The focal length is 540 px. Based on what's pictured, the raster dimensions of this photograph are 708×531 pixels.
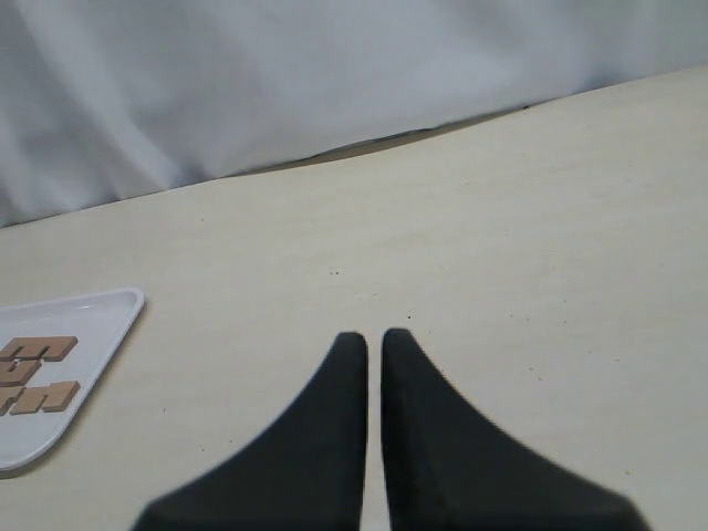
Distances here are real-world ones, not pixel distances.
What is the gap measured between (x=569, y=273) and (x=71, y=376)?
41.0cm

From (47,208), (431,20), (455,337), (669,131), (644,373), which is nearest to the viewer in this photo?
(644,373)

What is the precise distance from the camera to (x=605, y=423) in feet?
0.997

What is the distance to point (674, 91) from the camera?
2.030 ft

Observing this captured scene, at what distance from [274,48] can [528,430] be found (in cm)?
50.1

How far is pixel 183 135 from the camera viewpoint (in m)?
0.721

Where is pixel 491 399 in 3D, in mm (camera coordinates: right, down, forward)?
(85, 96, 335)

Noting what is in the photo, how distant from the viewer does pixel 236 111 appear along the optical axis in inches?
27.10

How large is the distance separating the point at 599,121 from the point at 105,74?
584mm

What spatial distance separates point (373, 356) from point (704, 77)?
0.529 metres

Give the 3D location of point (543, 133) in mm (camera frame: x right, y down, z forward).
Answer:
(214, -123, 613)

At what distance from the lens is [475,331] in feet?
1.266

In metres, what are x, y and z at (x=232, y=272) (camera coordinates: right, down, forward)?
(-0.117, 0.029, 0.534)

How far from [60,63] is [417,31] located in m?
0.425

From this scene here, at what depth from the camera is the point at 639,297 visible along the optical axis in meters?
0.375

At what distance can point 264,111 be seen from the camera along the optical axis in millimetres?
682

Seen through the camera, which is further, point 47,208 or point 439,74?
point 47,208

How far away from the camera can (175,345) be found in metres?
0.460

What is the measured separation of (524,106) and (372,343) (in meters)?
0.421

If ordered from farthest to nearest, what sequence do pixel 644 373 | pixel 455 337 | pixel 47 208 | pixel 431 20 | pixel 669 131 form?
1. pixel 47 208
2. pixel 431 20
3. pixel 669 131
4. pixel 455 337
5. pixel 644 373

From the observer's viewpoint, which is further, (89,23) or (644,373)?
(89,23)

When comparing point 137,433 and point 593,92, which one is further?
point 593,92

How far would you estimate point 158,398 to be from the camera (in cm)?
41.1
